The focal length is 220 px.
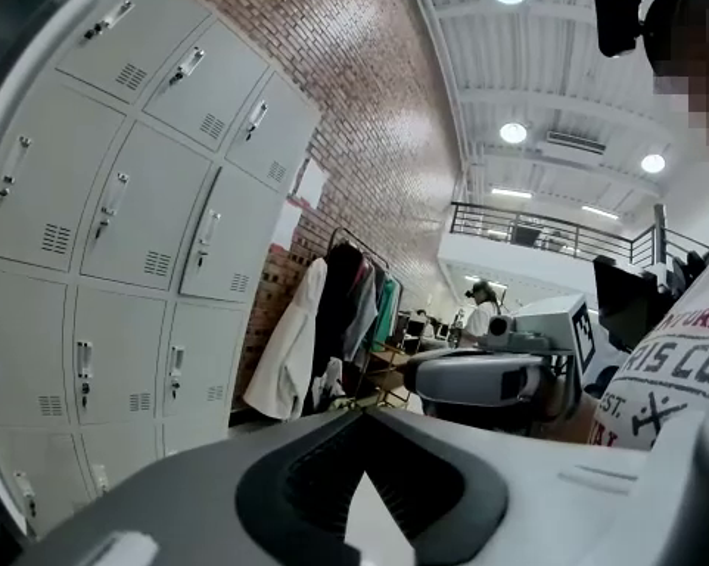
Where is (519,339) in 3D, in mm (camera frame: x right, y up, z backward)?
(133, -43, -150)

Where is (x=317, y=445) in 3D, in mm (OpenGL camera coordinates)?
(-13, -57, -66)

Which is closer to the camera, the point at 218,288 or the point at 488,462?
the point at 488,462

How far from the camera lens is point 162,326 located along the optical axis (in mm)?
551

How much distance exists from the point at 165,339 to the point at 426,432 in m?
0.796

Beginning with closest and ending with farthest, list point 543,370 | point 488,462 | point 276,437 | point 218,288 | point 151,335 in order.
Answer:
point 488,462
point 276,437
point 543,370
point 151,335
point 218,288

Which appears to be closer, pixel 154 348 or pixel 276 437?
pixel 276 437

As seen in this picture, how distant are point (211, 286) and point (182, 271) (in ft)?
0.361

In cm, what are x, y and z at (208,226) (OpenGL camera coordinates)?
(-46.0, 18.8, -63.1)

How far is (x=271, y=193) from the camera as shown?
0.807 m

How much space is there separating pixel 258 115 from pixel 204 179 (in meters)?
0.314

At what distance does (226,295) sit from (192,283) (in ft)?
0.428

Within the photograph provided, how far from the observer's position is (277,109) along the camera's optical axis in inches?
28.62

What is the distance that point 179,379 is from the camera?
0.596m

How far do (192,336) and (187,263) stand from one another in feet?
0.806

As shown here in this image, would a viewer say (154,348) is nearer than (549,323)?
No

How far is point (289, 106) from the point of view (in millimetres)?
764

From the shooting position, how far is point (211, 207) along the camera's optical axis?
2.054ft

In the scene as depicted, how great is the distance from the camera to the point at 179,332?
596 mm

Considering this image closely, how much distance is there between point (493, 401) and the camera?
10.9 cm

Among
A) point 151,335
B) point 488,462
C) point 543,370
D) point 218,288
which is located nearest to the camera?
point 488,462

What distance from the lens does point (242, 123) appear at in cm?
63.7

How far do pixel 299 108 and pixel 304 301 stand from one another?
0.989m
